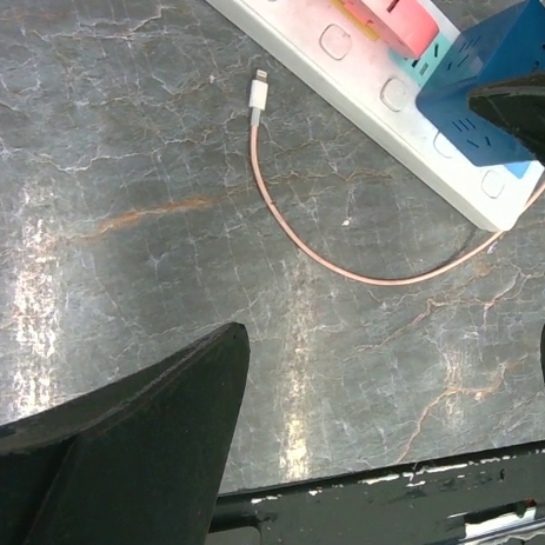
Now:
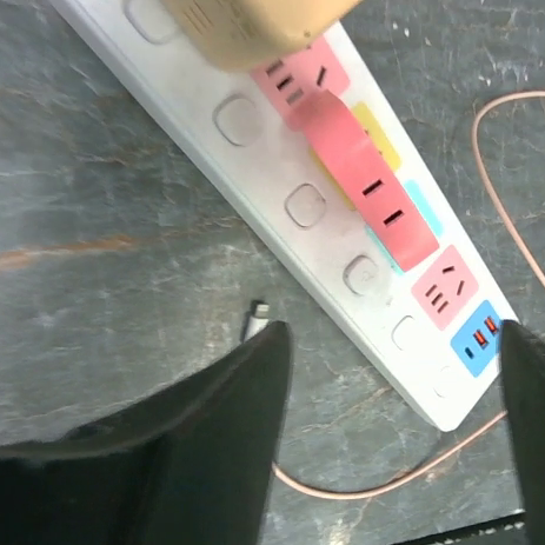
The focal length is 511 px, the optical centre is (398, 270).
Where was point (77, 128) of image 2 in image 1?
[160, 120]
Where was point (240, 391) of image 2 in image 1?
on the gripper
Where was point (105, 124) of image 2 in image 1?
[178, 114]
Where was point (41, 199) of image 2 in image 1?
[142, 173]
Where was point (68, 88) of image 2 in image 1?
[151, 92]
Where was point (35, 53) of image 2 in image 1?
[128, 70]
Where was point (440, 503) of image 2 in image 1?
[492, 420]
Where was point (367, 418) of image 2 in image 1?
[412, 340]
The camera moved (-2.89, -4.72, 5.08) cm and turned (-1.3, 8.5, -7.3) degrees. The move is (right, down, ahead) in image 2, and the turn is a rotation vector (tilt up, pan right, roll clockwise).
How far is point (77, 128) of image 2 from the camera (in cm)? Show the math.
Match in image 1: (160, 120)
Lens distortion: small
Without the rotation = (160, 120) rotated by (1.3, -8.5, 7.3) degrees = (83, 57)
Disparity in y = 57 - 128 = -71 px
Pixels from centre = 57 - 270 = -213 px
Depth = (focal length · move down - pixels from centre · move ahead) / disparity = (511 · (-4.72) - (-213) · 5.08) / (-71) = (-2411.92 - (-1082.04)) / (-71) = -1329.88 / (-71) = 18.7 cm
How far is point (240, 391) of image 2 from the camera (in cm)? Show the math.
Match in image 1: it moves with the camera, so can't triangulate
Depth ≈ 10.2 cm
